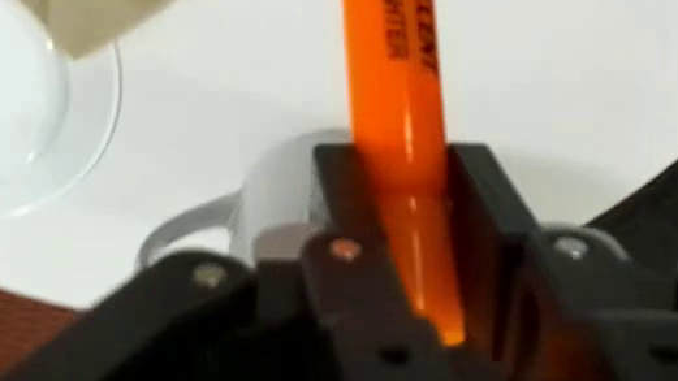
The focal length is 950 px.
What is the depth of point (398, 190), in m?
0.157
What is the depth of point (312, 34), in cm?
44.0
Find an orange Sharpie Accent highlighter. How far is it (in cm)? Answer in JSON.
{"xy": [398, 25], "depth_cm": 16.1}
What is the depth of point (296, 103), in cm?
46.0
